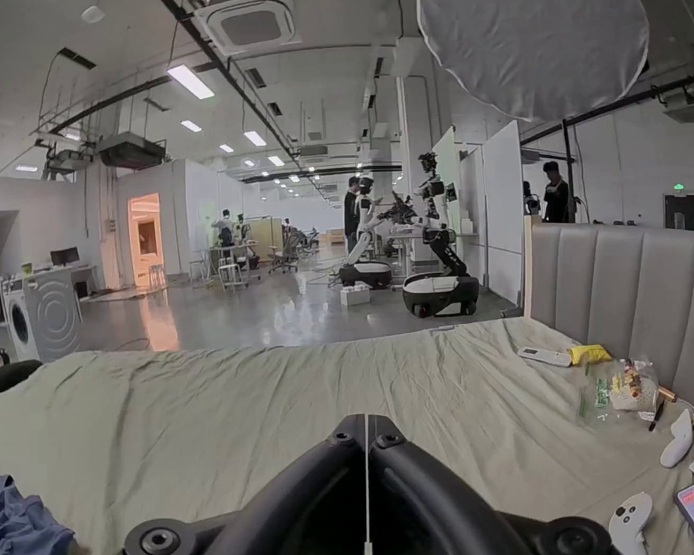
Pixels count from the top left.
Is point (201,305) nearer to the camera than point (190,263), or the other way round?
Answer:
point (201,305)
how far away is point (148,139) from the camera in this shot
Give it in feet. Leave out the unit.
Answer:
19.1
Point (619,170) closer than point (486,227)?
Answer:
No
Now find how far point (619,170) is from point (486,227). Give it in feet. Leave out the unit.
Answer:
18.2
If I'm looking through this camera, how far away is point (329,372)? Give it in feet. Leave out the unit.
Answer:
2.5
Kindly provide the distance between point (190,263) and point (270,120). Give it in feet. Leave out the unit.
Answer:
13.7
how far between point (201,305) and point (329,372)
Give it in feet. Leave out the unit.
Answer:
13.5
